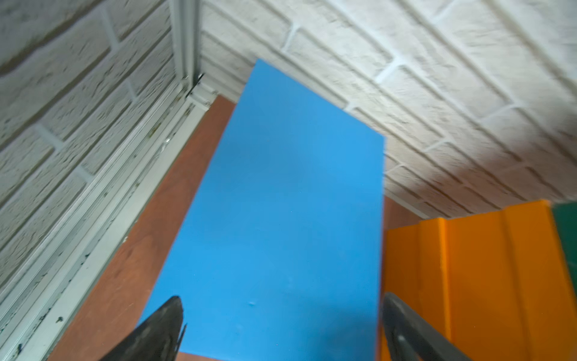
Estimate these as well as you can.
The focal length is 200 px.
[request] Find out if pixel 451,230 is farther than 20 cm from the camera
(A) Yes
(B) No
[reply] A
